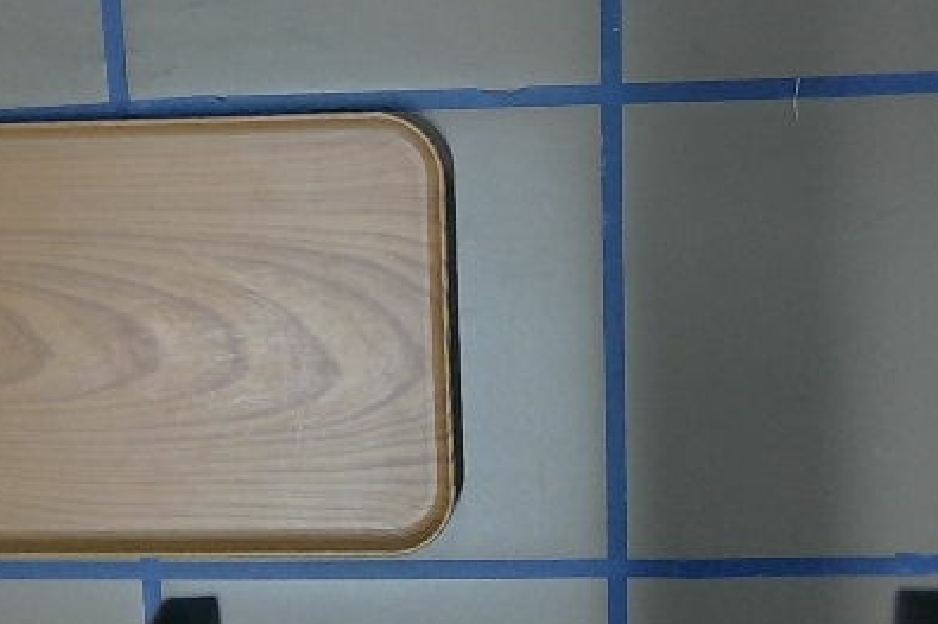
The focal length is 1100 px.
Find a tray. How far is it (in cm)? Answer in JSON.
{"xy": [138, 338], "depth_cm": 55.5}
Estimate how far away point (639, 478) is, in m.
0.551
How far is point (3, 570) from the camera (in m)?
0.577
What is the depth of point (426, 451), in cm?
55.3
